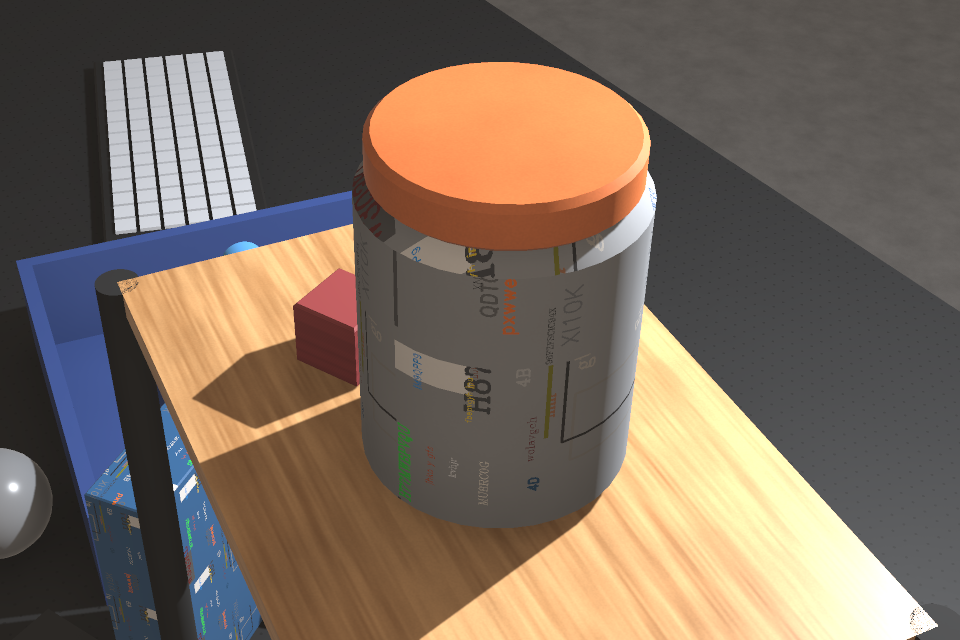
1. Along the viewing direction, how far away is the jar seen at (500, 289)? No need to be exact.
37 cm.
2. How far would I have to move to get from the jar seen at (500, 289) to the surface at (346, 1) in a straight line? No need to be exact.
114 cm.
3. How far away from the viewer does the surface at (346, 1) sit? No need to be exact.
146 cm.
